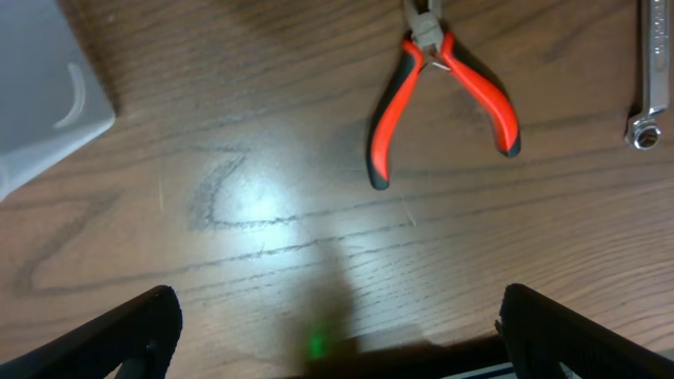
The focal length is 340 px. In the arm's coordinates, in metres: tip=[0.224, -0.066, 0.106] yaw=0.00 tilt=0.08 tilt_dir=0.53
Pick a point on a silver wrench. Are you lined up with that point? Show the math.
Silver wrench: at (642, 137)
Going straight down, the gripper lands at: (321, 169)
Offset right in the image ≈ 0.190 m
Offset up in the image ≈ 0.020 m
Image right, in the arm's axes = (cos(yaw), sin(yaw)) = (cos(0.00), sin(0.00)) = (1.000, 0.000)
Image up, in the arm's axes = (-sin(yaw), cos(yaw)) = (0.000, 1.000)
Move = offset right × image right + offset up × image up = 0.190 × (1.000, 0.000) + 0.020 × (0.000, 1.000) = (0.190, 0.020) m
New position = tip + move = (0.224, -0.066) + (0.190, 0.020) = (0.414, -0.046) m
Distance to move = √(0.190² + 0.020²) = 0.191 m
Lined up (within 0.02 m)? 0.191 ≥ 0.02, so no
